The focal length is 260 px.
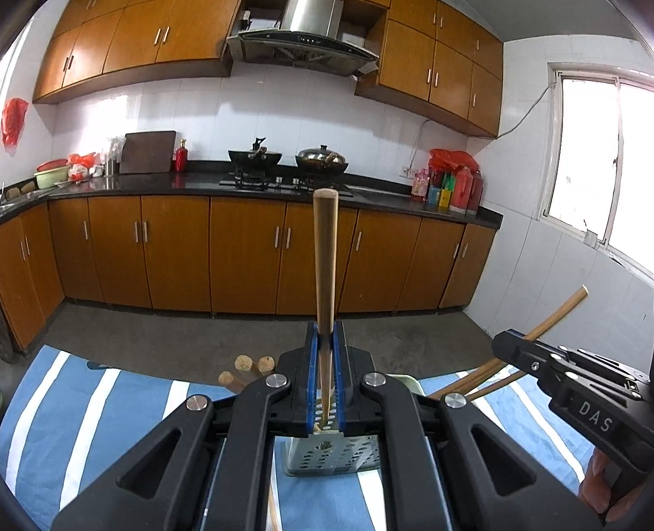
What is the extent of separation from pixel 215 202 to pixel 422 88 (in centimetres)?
142.8

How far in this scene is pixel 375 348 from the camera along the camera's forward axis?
143.4 cm

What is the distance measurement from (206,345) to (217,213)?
67.9cm

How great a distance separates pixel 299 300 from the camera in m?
1.490

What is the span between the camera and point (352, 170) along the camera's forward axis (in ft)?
5.861

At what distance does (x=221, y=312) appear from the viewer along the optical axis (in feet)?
4.604

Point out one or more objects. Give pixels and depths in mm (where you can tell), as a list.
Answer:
- blue striped tablecloth [88, 411]
- perforated metal utensil holder [332, 455]: 217 mm
- wooden handle [325, 261]

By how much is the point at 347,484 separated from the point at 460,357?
4.879ft

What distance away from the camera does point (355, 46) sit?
3.346 feet

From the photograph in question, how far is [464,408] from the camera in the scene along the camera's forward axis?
0.200ft

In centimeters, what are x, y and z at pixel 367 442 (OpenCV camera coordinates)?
(4.0, 17.4, 20.9)

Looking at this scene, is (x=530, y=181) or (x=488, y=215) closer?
(x=530, y=181)

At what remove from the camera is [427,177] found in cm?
184.5

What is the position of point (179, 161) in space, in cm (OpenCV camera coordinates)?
(-95.9, -67.7, 137.7)

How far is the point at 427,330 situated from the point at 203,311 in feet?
4.798

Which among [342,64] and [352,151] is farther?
[352,151]

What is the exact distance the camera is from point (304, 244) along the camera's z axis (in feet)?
4.388

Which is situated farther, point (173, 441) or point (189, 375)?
point (189, 375)
